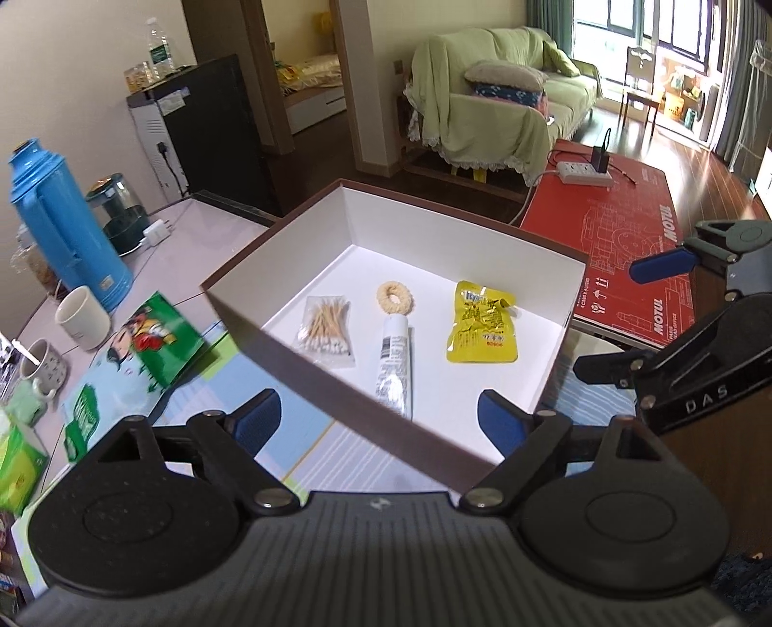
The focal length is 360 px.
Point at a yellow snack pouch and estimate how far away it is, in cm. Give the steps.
Position in the image: (479, 323)
Opposite edges: (453, 321), (513, 322)
Size in pixels = sqrt((513 - 453)**2 + (322 - 321)**2) = 60 px
True size ~ 7.3 cm
Depth = focal length * true size / size in pixels = 360 * 7.3 / 60 = 43.8 cm
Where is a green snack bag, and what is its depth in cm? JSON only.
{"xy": [154, 337], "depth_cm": 38.1}
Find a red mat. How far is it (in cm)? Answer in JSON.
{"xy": [622, 240], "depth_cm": 63.8}
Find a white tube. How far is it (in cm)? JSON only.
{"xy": [396, 366], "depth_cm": 37.9}
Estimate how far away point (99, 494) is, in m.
0.046
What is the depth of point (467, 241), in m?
0.415
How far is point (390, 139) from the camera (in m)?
2.043
